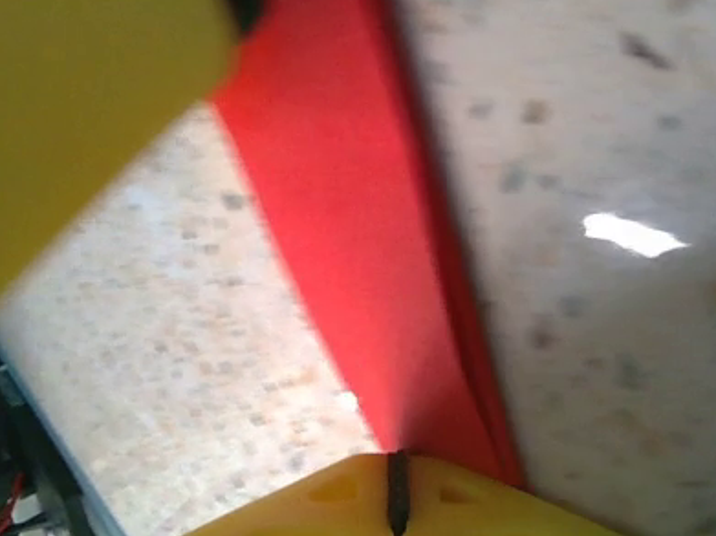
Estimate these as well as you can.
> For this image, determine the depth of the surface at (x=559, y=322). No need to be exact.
7 cm or so.
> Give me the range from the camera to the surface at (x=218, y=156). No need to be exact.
About 12 cm.
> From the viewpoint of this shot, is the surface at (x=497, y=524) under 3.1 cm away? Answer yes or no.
No.
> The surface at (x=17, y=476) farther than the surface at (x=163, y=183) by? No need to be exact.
The surface at (x=17, y=476) sits 27 cm further back.
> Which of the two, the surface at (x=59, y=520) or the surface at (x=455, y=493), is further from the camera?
That would be the surface at (x=59, y=520).
